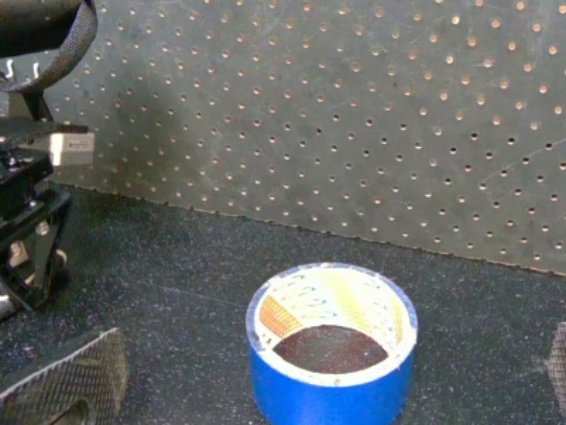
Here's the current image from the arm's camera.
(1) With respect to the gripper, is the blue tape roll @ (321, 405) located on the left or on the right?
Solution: left
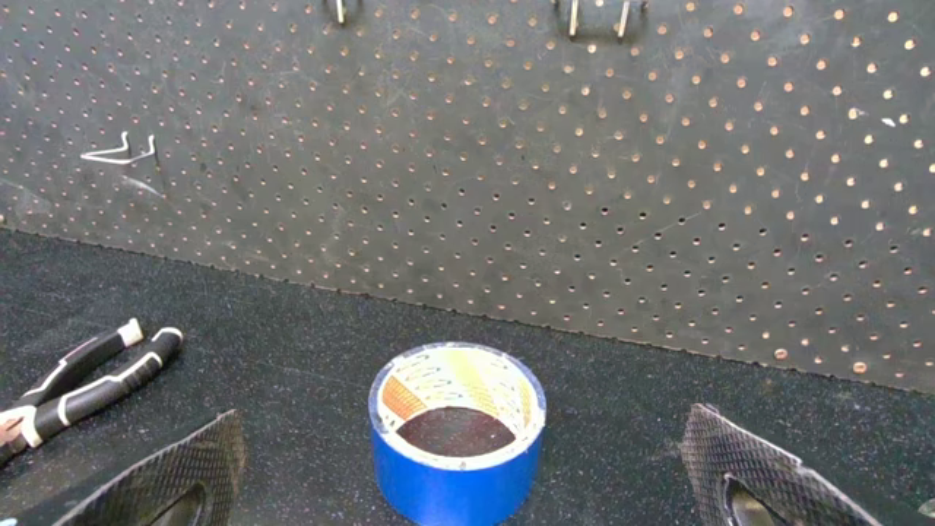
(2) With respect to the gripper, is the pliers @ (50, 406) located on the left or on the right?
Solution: left
